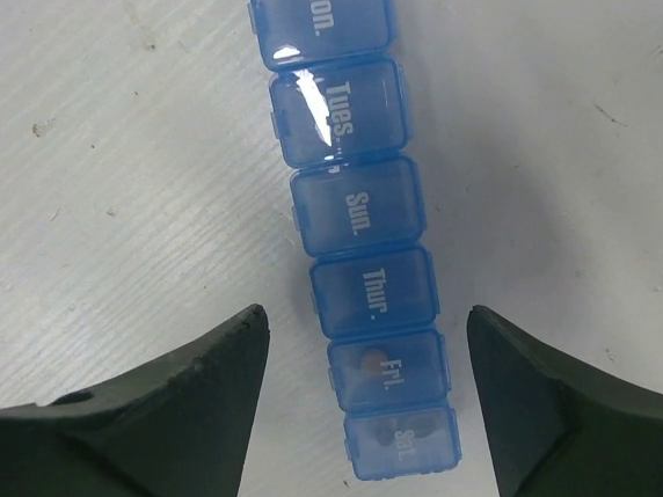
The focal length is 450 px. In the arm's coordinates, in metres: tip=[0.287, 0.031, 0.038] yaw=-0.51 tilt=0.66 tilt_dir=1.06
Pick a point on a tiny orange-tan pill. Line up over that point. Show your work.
Tiny orange-tan pill: pixel (369, 360)
Spot straight below the gripper: (368, 315)
Offset right in the picture ≈ 0.000 m
Offset up in the picture ≈ -0.016 m
Picture right, in the arm's axes = (cos(yaw), sin(yaw)) = (cos(-0.51), sin(-0.51)) = (0.873, -0.488)
Picture up, in the arm's axes = (-sin(yaw), cos(yaw)) = (0.488, 0.873)
Move = offset right · picture right + offset up · picture up = 0.000 · (0.873, -0.488) + (-0.016) · (0.488, 0.873) = (-0.008, -0.014) m
New position = tip + move = (0.287, 0.031) + (-0.008, -0.014) = (0.279, 0.017) m
Length of the move = √((-0.008)² + (-0.014)²) = 0.016 m
Already lined up (within 0.02 m)? 0.016 < 0.02, so yes
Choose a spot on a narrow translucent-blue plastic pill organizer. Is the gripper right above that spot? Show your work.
Narrow translucent-blue plastic pill organizer: pixel (354, 212)
Spot straight below the gripper: (368, 315)
Offset right in the picture ≈ -0.004 m
Offset up in the picture ≈ 0.034 m
Picture right, in the arm's axes = (cos(yaw), sin(yaw)) = (cos(-0.51), sin(-0.51)) = (0.873, -0.488)
Picture up, in the arm's axes = (-sin(yaw), cos(yaw)) = (0.488, 0.873)
Move = offset right · picture right + offset up · picture up = -0.004 · (0.873, -0.488) + 0.034 · (0.488, 0.873) = (0.013, 0.032) m
New position = tip + move = (0.287, 0.031) + (0.013, 0.032) = (0.300, 0.063) m
Length of the move = √(0.013² + 0.032²) = 0.035 m
Lined up (within 0.02 m)? 0.035 ≥ 0.02, so no
